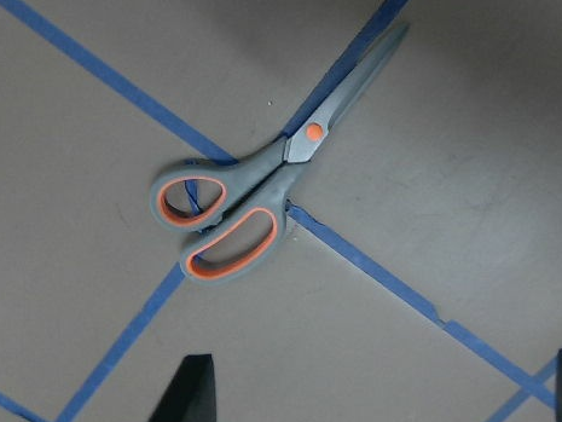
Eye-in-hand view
If I want the fingers aimed exactly at the scissors, how do I shift them without going forward?
2.3 inches to the left, 1.2 inches up

how far do the fingers have to go forward to get to the scissors
Approx. 5.6 inches

